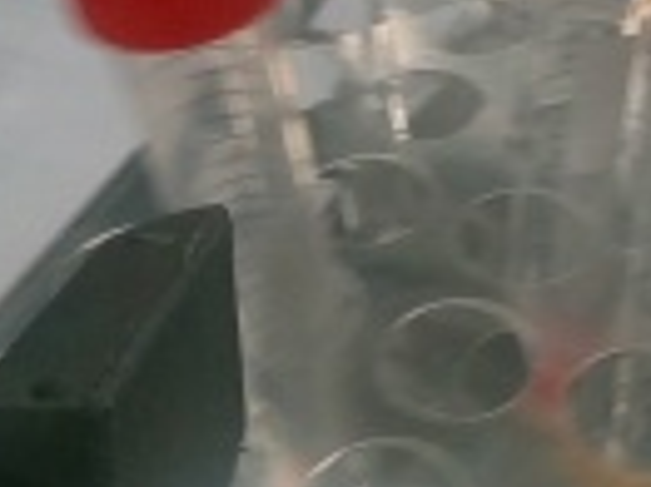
Question: Camera distance of the spot at (x=400, y=260)? (in centimetres) Answer in a sentence.
Answer: In camera coordinates, the spot at (x=400, y=260) has a depth of 14.7 centimetres.

Question: closer to camera: the spot at (x=47, y=47) or the spot at (x=439, y=265)? Answer in a sentence.
Answer: Between the spot at (x=47, y=47) and the spot at (x=439, y=265), the one more in the foreground is the spot at (x=439, y=265).

Question: How long would a straight line from the spot at (x=47, y=47) to the spot at (x=464, y=310) be? (in centimetres) Answer in a sentence.
Answer: Taking depth into account, the spot at (x=47, y=47) and the spot at (x=464, y=310) are 22.3 centimetres apart.

Question: From this vantage point, how far off is the spot at (x=464, y=310)? (in centimetres) Answer in a sentence.
Answer: The camera is separated from the spot at (x=464, y=310) by 13.9 centimetres.

Question: Can you measure the spot at (x=47, y=350) to the spot at (x=400, y=260)? (in centimetres) Answer in a sentence.
Answer: The spot at (x=400, y=260) lies at a distance from the spot at (x=47, y=350) of about 7.4 centimetres.

Question: So how far away from us is the spot at (x=101, y=439) in this picture? (in centimetres) Answer in a sentence.
Answer: The distance from the camera to the spot at (x=101, y=439) is 7.2 centimetres.

Question: In this picture, how far from the camera is the spot at (x=603, y=360)? (in centimetres) Answer in a sentence.
Answer: The distance between the camera and the spot at (x=603, y=360) comes out to 13.1 centimetres.

Question: How far does the spot at (x=47, y=350) lie from the point of view of this shot? (in centimetres) Answer in a sentence.
Answer: The distance between the lens and the spot at (x=47, y=350) is 7.9 centimetres.

